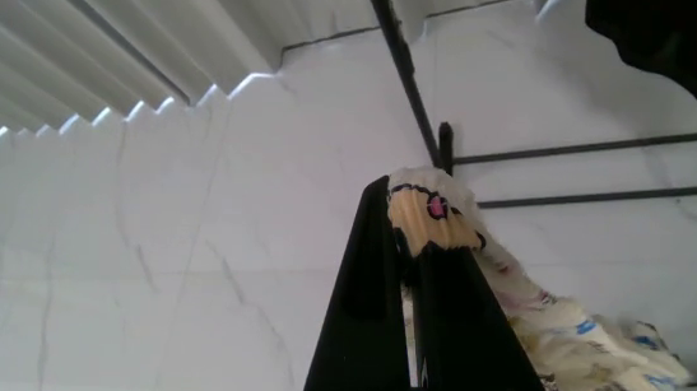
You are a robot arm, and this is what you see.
Estimate how far from the lens the spot at pixel (87, 266) is. Report lengths in centimeters. Answer: approximately 151.7 centimeters
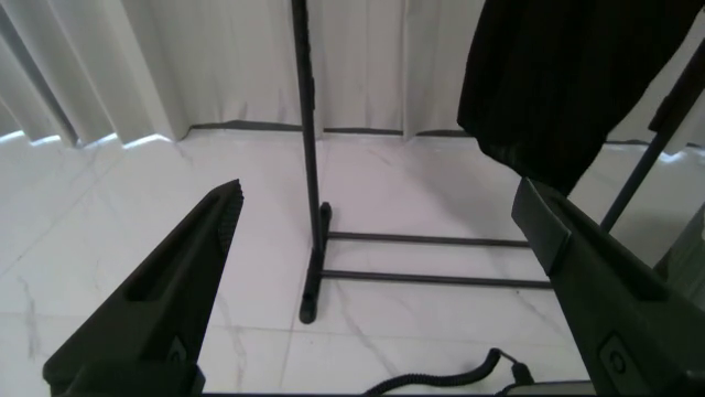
Estimate how far from the lens the spot at pixel (397, 232) is. Report lengths in centimeters. Answer: approximately 110.0 centimeters
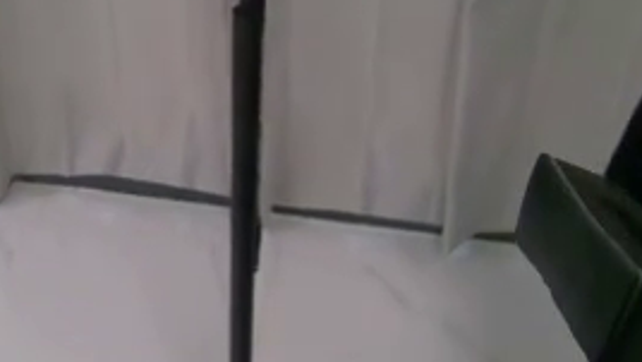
Estimate how far from the lens the spot at pixel (628, 101) is. Report lengths in centimeters. Answer: approximately 148.3 centimeters
